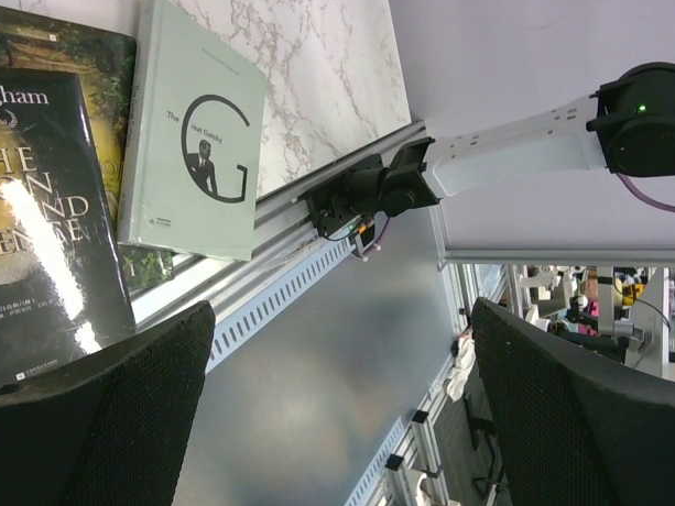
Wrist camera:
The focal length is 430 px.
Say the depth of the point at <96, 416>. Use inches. 3.2
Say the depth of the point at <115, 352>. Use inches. 3.9
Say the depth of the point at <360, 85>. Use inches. 26.7
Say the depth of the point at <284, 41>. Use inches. 21.3
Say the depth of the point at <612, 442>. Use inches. 2.7
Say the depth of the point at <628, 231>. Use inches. 29.1
